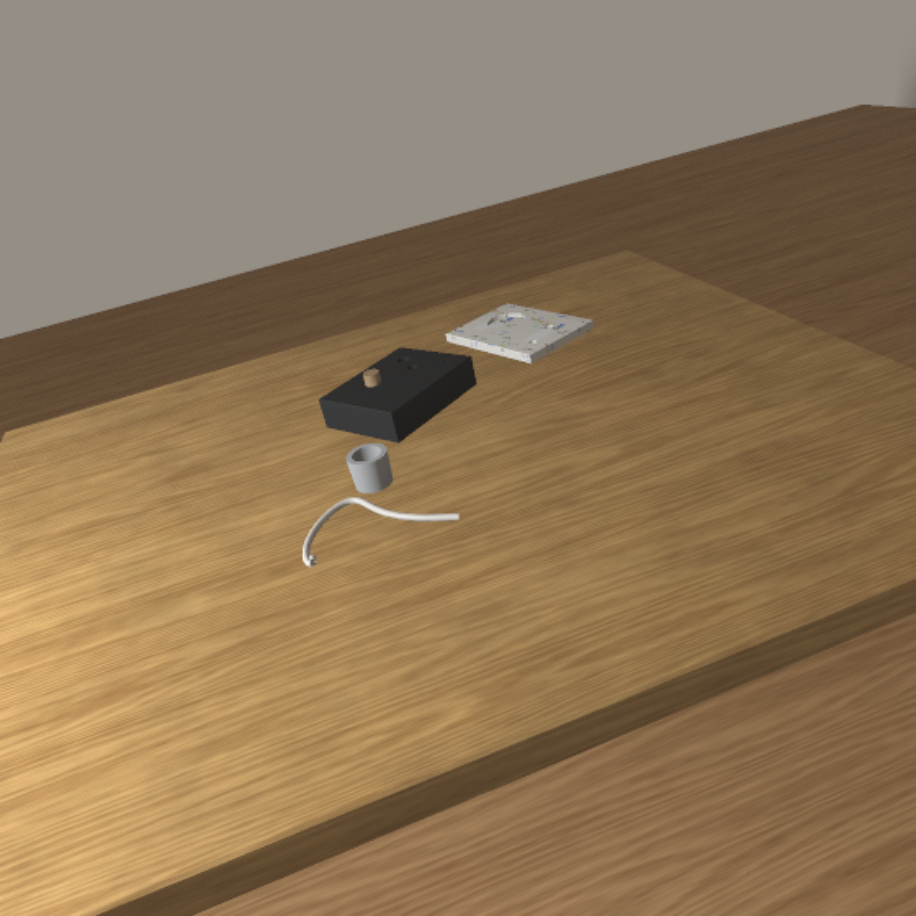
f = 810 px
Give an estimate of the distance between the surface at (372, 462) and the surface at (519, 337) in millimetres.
279 mm
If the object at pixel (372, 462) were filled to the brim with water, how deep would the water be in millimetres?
24 mm
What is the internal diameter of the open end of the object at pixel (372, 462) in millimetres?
24 mm
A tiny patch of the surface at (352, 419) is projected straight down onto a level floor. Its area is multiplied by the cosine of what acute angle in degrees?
90 degrees
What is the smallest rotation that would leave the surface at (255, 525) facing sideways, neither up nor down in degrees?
90 degrees
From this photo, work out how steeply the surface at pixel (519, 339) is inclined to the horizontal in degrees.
0 degrees
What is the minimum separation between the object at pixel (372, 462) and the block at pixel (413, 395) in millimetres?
47 mm
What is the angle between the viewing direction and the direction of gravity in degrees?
61 degrees
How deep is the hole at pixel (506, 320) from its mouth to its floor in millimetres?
5 mm
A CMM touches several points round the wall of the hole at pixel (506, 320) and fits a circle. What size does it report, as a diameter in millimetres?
42 mm
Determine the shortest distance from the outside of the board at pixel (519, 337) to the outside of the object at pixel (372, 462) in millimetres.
215 mm
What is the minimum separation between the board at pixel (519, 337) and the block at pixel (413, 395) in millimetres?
59 mm
